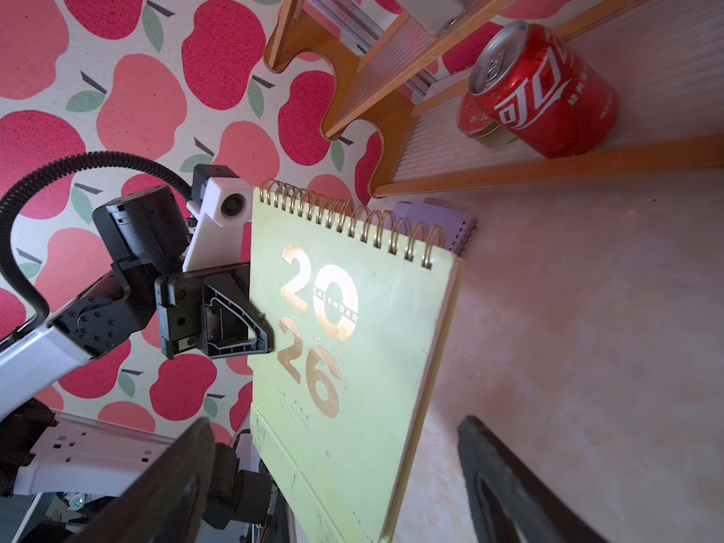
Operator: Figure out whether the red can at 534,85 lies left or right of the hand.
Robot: right
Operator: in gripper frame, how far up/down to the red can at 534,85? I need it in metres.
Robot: up by 0.097 m
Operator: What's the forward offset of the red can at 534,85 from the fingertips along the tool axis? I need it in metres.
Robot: 0.201 m
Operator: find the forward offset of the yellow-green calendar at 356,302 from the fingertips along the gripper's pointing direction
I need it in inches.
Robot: 2.2 in
